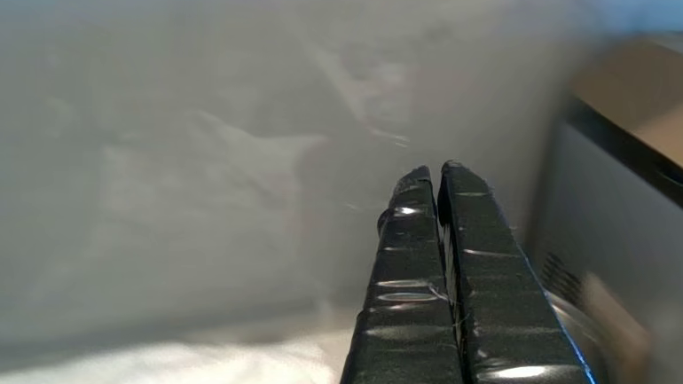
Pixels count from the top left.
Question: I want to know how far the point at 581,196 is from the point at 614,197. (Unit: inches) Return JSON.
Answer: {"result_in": 2.3}

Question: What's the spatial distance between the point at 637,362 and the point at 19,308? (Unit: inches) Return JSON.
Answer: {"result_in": 26.1}

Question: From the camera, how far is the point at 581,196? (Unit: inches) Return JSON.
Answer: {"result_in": 24.7}

